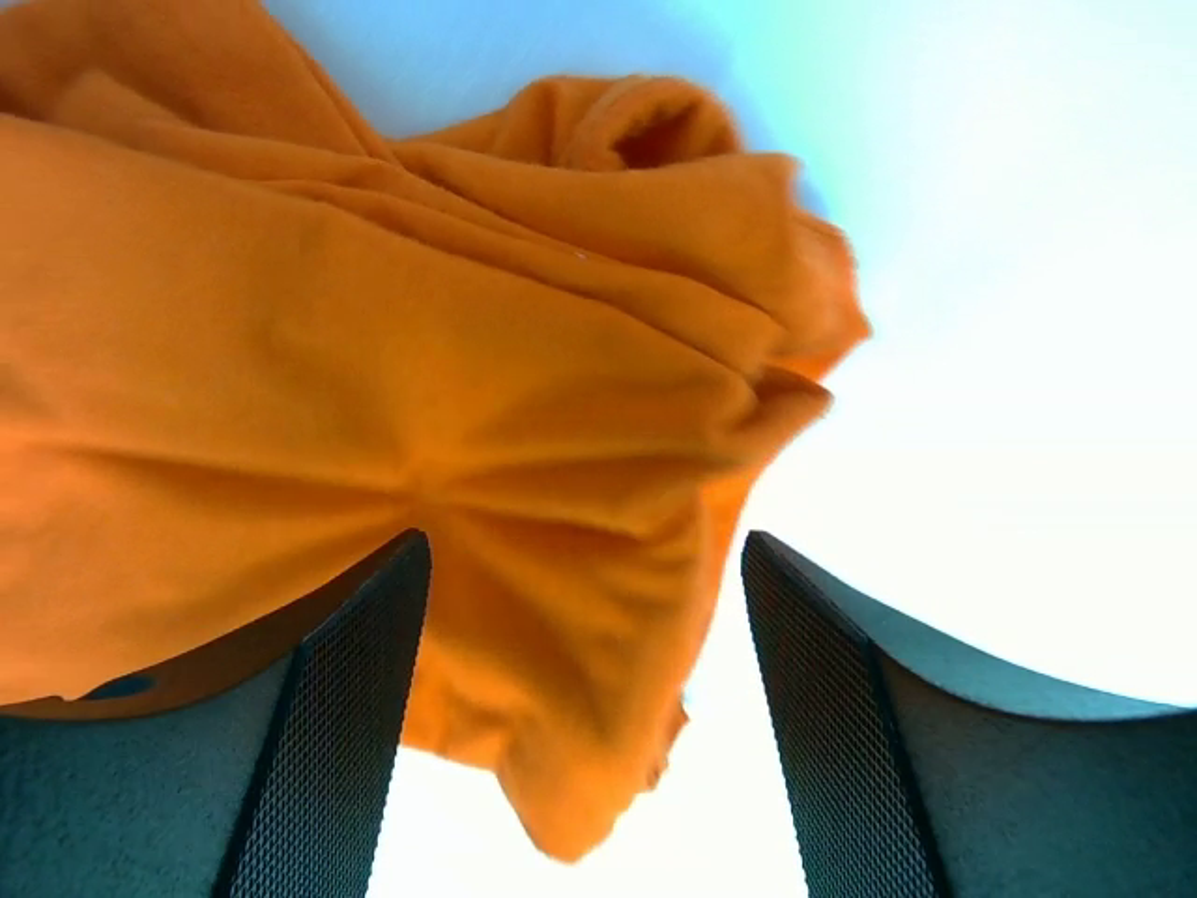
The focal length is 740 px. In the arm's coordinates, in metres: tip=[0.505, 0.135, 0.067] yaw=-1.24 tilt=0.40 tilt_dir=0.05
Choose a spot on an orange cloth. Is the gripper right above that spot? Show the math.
Orange cloth: pixel (530, 335)
Where the gripper would land: (581, 531)
Offset right in the image ≈ -0.008 m
Offset up in the image ≈ 0.040 m
Image right, in the arm's axes = (cos(yaw), sin(yaw)) = (cos(-1.24), sin(-1.24)) = (0.325, -0.946)
Image up, in the arm's axes = (-sin(yaw), cos(yaw)) = (0.946, 0.325)
Move = offset right × image right + offset up × image up = -0.008 × (0.325, -0.946) + 0.040 × (0.946, 0.325) = (0.035, 0.021) m
New position = tip + move = (0.505, 0.135) + (0.035, 0.021) = (0.540, 0.156) m
Distance to move = √(0.035² + 0.021²) = 0.041 m
Lined up (within 0.02 m)? 0.041 ≥ 0.02, so no
